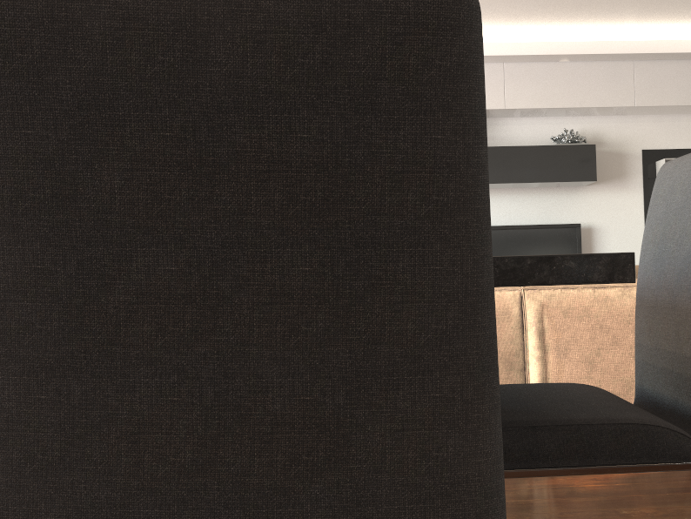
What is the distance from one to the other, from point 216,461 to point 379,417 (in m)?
0.12

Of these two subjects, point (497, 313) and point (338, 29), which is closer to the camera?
point (338, 29)

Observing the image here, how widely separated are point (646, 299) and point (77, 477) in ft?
4.17

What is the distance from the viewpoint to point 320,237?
56cm

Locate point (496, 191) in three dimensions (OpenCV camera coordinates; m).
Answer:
(1.37, -0.62, 6.85)

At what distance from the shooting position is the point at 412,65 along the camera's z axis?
54cm

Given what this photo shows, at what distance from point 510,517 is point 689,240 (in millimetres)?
1207

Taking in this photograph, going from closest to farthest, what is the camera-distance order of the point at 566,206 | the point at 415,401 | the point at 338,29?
the point at 338,29 < the point at 415,401 < the point at 566,206

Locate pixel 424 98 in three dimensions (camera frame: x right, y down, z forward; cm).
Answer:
(6, -11, 54)

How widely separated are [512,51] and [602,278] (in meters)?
5.68

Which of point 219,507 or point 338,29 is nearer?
point 338,29

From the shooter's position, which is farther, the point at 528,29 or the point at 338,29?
the point at 528,29

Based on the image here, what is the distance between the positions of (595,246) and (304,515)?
6.66 metres

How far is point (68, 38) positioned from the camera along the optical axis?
1.76ft

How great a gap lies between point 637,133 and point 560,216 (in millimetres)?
1045

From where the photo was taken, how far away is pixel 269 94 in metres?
0.54

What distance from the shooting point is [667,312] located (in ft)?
4.69

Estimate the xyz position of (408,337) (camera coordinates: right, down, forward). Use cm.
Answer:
(5, 6, 57)

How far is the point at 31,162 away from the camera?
0.56 m

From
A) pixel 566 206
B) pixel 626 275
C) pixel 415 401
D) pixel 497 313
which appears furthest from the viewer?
pixel 566 206

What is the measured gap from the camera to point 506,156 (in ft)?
21.2

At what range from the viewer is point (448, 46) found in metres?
0.53

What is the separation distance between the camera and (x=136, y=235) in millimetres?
563
